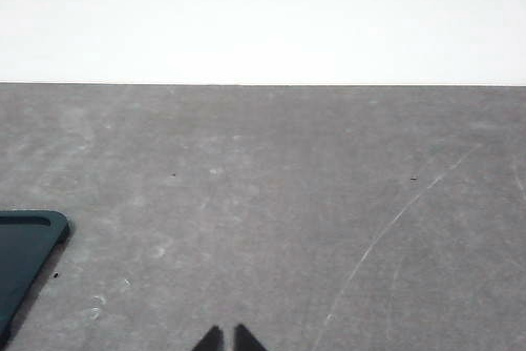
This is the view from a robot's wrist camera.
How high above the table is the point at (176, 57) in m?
0.037 meters
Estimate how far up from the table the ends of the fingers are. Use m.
0.115 meters
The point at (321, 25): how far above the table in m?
0.077 meters
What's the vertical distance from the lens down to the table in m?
0.209 meters
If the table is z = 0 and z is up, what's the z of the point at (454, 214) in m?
0.000 meters
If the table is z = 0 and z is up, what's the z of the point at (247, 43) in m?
0.054 meters
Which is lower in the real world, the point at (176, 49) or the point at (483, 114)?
the point at (483, 114)
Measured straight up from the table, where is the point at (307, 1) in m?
0.104 meters
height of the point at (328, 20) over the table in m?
0.083 meters
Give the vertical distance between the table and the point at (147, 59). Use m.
0.033 meters
